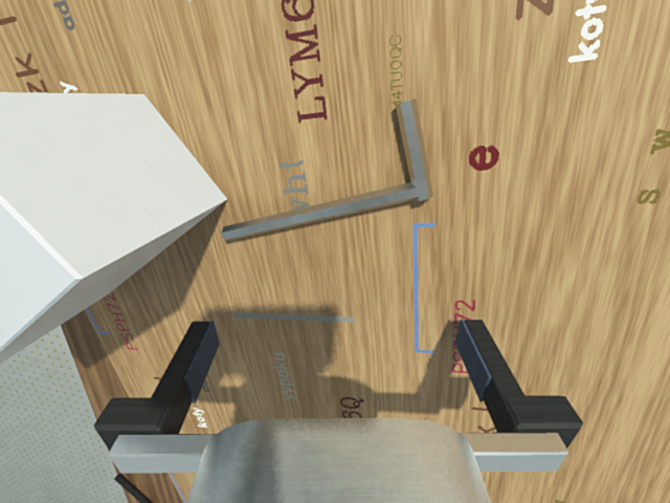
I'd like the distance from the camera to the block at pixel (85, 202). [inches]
~3.3 inches

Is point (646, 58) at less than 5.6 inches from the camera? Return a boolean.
true

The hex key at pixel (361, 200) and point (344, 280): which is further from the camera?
point (344, 280)

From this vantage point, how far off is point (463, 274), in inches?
~4.9 inches

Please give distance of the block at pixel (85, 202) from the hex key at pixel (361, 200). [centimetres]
~8.1 centimetres

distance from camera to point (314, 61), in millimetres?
~105 millimetres

